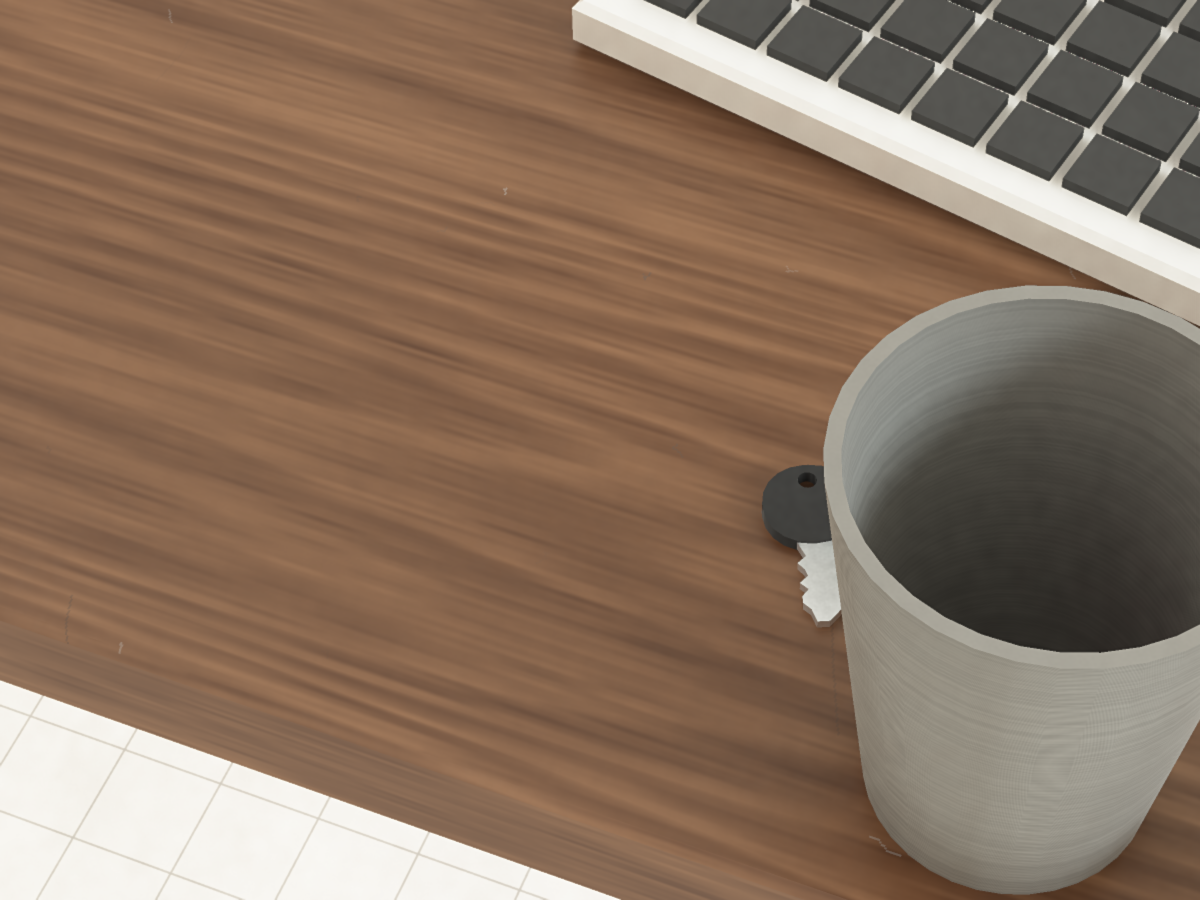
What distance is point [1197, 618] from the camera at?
About 0.506 meters.
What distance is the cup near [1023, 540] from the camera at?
About 0.532 meters.
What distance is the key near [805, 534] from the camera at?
About 0.573 meters.
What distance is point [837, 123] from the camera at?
About 0.630 meters.
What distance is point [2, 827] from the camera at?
About 1.491 meters.
